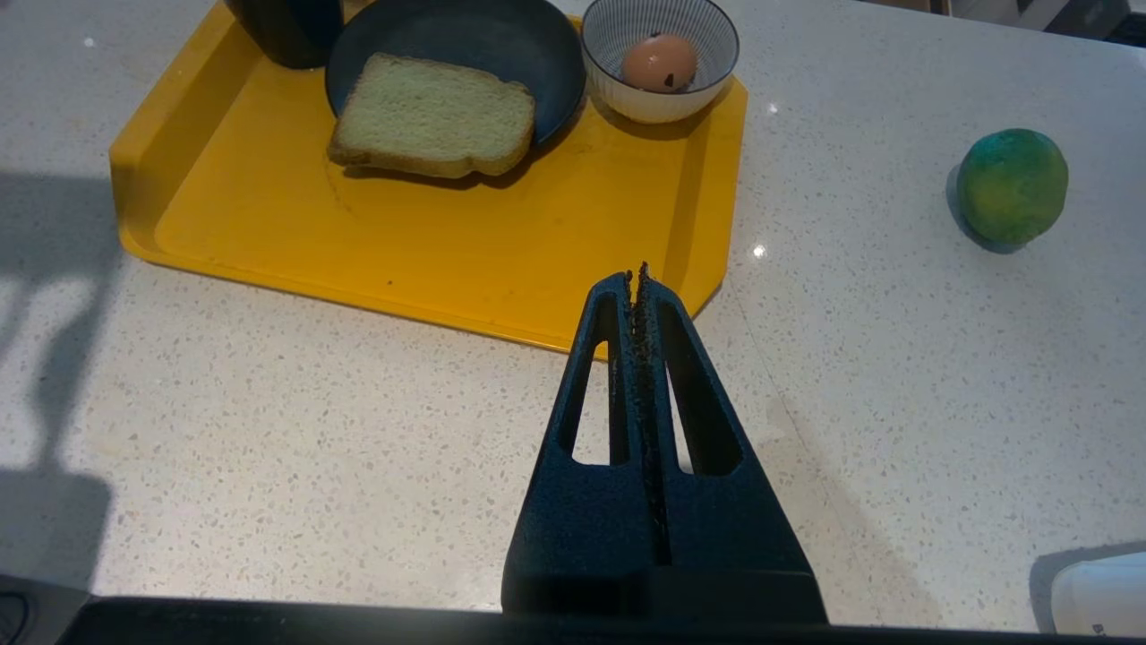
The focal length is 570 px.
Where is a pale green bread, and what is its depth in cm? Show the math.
Position in the image: (435, 122)
Edges: (345, 107), (532, 132)
Span in pixels = √((532 − 345)² + (132 − 107)²) = 189 px
Real span ≈ 13.6 cm
Distance from the camera = focal length × real span / span in pixels = 570 × 13.6 / 189 = 41.0 cm
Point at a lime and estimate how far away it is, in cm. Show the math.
Position in the image: (1013, 171)
Edges: (1012, 129), (1012, 244)
Span in pixels = 244 − 129 = 115 px
Real span ≈ 7.9 cm
Distance from the camera = focal length × real span / span in pixels = 570 × 7.9 / 115 = 39.2 cm
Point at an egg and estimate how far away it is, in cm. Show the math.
Position in the image: (658, 68)
Edges: (625, 57), (696, 67)
Span in pixels = √((696 − 625)² + (67 − 57)²) = 72 px
Real span ≈ 5.4 cm
Distance from the camera = focal length × real span / span in pixels = 570 × 5.4 / 72 = 42.8 cm
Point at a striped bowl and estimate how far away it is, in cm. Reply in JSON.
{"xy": [646, 106], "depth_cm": 40.1}
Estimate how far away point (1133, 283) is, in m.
0.412
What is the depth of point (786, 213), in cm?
42.2
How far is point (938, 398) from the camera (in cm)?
37.1
